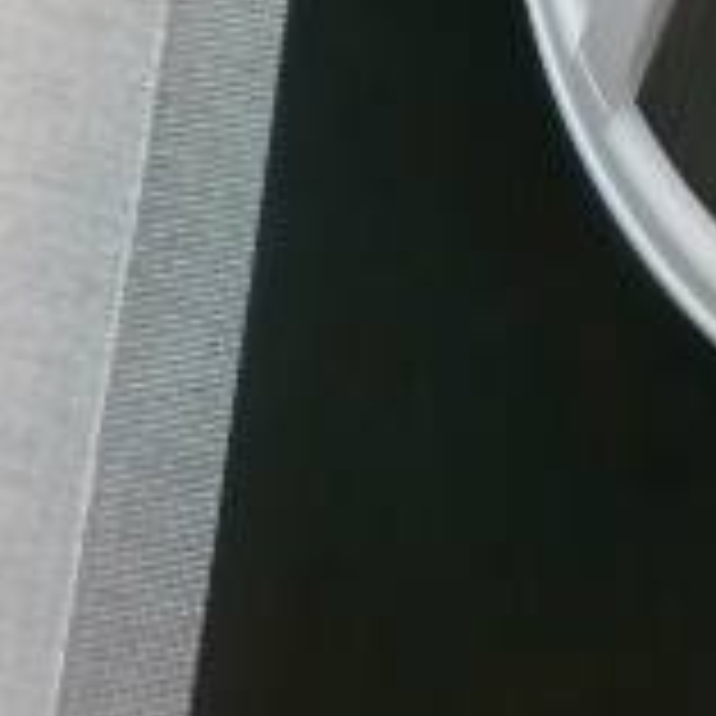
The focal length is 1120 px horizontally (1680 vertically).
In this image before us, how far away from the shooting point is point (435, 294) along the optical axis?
38.4 centimetres

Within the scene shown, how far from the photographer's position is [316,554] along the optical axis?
371 mm

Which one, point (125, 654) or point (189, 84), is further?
point (189, 84)

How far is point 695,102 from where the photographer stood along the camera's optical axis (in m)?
0.372

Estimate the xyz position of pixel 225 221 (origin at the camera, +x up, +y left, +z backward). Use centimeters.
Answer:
(3.2, 4.6, -38.8)

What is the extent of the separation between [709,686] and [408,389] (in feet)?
0.386

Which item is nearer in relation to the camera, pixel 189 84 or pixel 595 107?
pixel 595 107

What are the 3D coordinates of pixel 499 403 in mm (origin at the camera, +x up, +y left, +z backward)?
(-10, -48, -378)

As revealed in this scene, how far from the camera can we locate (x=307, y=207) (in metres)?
0.389

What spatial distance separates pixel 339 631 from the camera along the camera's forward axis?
0.367 metres

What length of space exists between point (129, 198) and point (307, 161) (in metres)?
0.061

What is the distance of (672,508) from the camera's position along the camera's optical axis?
0.372 m

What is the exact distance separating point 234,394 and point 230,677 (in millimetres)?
62

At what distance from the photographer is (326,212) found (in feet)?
1.274

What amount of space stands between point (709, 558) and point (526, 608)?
0.062 meters

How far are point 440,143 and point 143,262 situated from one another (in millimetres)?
106

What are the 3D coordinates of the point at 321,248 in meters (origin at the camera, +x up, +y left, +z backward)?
(0.025, 0.013, -0.386)

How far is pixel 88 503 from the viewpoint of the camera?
37.4 centimetres

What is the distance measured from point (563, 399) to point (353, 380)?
2.82 inches

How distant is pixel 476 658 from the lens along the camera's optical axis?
1.199 feet
